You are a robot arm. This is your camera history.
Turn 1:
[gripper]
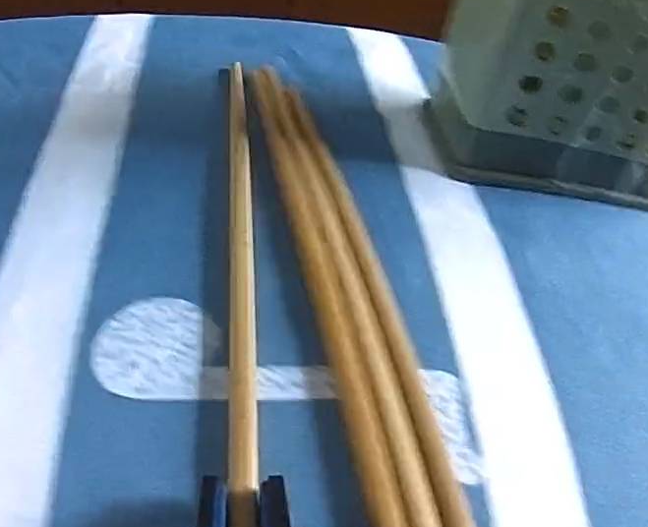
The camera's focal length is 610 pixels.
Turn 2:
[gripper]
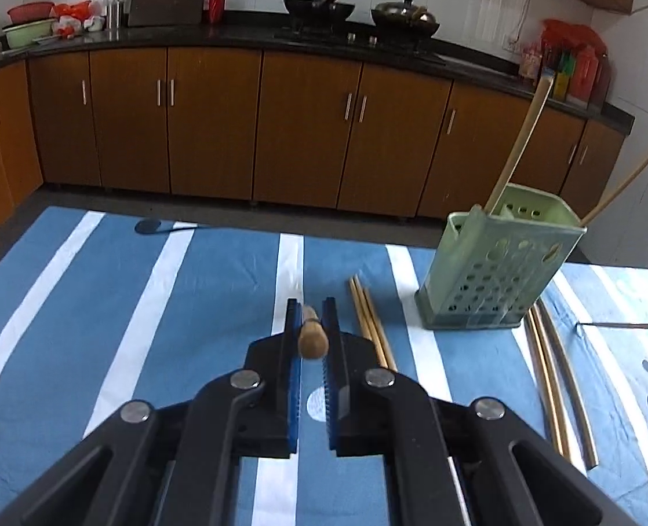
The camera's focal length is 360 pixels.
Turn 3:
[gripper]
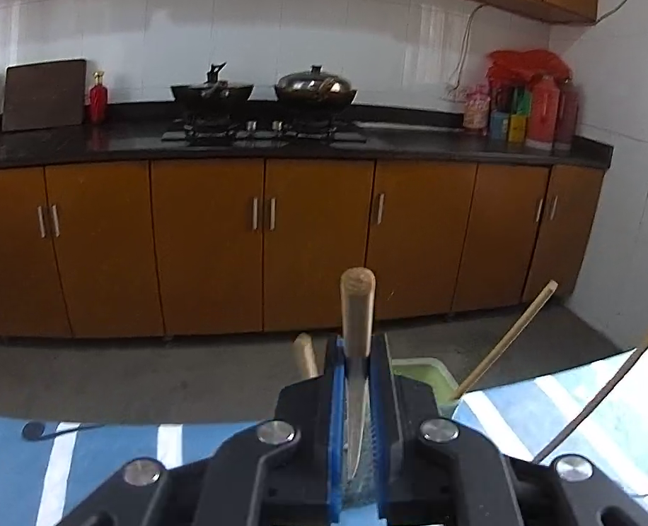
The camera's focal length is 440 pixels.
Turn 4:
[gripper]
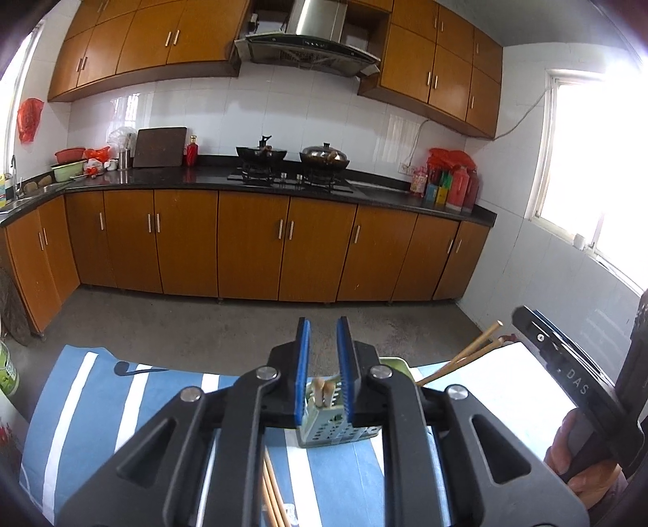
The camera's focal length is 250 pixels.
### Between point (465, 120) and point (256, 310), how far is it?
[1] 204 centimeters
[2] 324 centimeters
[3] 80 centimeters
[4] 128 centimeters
1

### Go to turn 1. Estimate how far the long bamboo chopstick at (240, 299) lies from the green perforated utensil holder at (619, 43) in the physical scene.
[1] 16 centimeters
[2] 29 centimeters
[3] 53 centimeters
1

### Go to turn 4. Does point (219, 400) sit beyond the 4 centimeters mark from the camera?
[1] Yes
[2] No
1

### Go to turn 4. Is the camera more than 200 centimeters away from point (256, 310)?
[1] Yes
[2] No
2

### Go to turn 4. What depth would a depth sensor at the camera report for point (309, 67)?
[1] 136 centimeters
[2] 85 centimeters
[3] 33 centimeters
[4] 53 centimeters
1

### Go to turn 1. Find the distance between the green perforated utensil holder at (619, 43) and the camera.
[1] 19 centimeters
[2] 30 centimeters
1

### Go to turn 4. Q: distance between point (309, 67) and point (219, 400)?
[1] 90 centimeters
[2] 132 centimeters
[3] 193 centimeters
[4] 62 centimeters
3

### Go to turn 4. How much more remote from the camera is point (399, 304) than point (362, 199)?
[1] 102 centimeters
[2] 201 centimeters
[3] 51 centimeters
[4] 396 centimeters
3

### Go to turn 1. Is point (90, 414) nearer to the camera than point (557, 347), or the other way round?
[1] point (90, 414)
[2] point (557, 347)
1

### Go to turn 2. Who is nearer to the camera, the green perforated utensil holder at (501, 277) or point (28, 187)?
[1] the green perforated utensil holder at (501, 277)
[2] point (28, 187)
1

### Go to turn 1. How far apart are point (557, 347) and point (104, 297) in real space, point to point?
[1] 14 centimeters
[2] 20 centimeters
1

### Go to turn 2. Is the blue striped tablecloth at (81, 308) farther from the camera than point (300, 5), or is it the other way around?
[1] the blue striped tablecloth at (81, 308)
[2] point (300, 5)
2

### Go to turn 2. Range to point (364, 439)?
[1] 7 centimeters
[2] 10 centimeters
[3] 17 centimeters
1

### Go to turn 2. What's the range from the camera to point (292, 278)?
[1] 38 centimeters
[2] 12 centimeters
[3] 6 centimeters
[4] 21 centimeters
1

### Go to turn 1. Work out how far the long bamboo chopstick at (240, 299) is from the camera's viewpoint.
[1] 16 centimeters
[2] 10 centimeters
1

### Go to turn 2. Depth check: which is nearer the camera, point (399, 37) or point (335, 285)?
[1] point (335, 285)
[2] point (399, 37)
1

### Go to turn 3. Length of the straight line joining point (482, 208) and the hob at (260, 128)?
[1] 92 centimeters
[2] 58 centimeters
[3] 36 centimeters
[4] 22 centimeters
1

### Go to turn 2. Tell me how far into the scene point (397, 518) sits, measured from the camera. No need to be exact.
4 centimeters.

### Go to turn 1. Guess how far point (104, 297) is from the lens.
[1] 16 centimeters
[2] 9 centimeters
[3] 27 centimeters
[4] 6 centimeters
1

